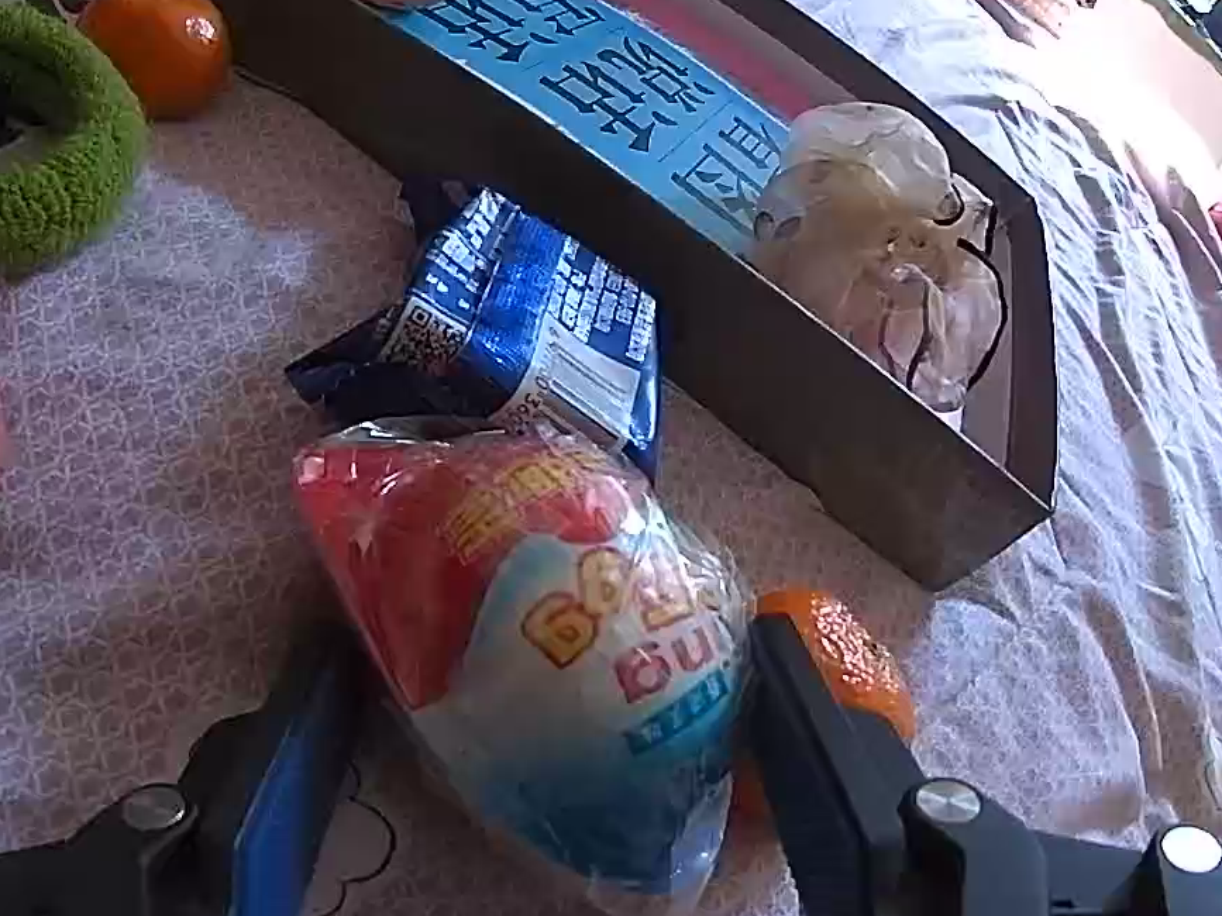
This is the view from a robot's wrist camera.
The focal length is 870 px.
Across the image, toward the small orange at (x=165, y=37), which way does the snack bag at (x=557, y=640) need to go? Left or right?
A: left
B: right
A
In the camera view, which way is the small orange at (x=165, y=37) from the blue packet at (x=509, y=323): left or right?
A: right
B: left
B
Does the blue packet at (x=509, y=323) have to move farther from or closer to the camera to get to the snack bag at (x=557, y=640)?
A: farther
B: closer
B
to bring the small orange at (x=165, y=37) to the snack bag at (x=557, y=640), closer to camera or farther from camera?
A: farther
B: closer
B
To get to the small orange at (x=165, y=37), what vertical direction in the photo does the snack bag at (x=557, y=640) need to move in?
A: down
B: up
B
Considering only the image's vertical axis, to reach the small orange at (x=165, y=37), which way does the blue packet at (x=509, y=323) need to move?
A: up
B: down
A
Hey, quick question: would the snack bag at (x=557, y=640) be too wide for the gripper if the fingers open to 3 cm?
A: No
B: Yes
B
